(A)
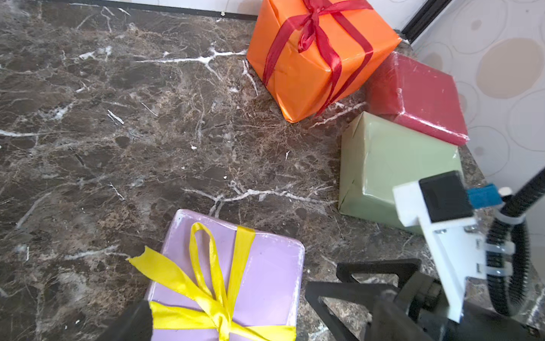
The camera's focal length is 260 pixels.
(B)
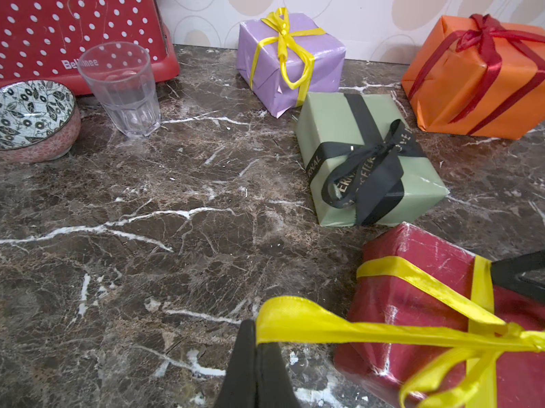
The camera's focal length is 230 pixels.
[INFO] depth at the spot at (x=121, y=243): 25.1 cm
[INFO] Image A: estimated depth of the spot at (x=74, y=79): 32.1 cm
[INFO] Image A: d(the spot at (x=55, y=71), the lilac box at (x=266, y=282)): 35.8 cm
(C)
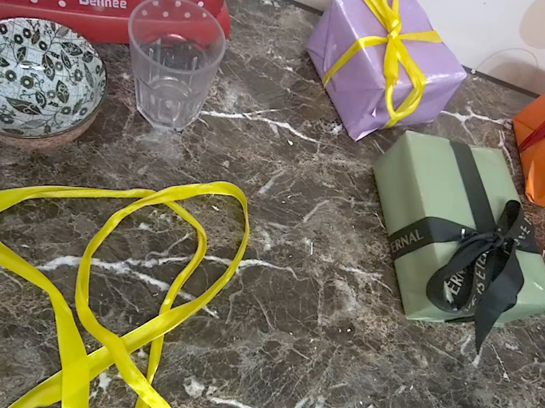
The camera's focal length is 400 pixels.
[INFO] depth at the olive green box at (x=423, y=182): 40.0 cm
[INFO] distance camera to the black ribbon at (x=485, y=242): 37.2 cm
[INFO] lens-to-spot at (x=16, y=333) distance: 28.6 cm
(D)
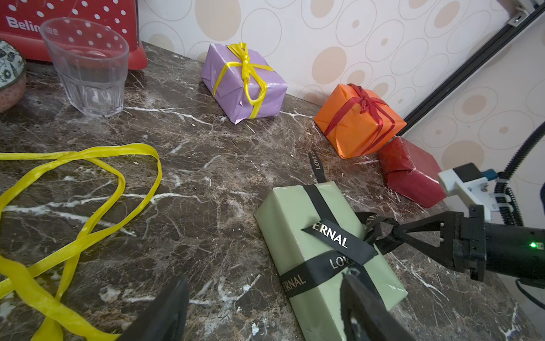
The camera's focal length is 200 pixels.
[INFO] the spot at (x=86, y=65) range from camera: 22.8 cm
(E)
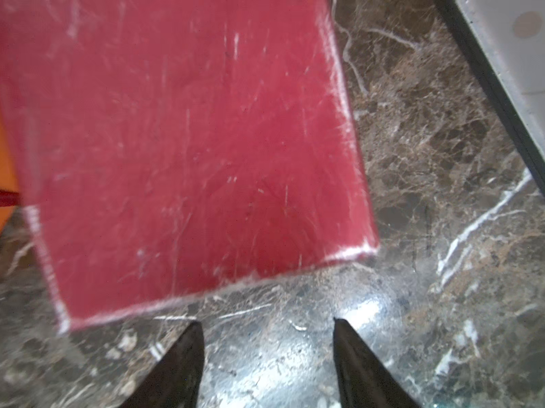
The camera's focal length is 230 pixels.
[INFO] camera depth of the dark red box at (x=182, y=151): 8.3 cm
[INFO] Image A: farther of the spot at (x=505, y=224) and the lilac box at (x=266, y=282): the lilac box at (x=266, y=282)
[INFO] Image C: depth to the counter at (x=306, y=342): 35.8 cm
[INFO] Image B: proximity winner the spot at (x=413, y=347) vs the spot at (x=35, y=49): the spot at (x=413, y=347)
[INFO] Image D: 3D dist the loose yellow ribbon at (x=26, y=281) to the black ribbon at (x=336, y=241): 29.3 cm
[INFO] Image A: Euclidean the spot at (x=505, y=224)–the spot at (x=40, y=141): 43.5 cm
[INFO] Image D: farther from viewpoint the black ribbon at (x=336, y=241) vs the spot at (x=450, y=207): the spot at (x=450, y=207)
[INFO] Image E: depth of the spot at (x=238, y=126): 8.3 cm
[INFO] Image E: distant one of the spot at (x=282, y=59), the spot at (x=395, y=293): the spot at (x=395, y=293)
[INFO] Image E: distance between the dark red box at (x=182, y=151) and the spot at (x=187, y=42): 3.6 cm
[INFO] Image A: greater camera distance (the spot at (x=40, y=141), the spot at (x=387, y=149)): the spot at (x=387, y=149)
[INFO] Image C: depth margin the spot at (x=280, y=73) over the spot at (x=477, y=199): 8.0 cm
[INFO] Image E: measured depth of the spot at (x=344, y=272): 16.6 cm
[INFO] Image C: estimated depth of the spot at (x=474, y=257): 35.9 cm
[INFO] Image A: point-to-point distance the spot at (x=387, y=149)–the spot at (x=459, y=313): 22.8 cm
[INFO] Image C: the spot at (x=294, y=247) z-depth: 39.5 cm
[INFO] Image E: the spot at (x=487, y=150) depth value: 16.2 cm
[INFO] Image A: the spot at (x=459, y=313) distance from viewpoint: 17.4 cm
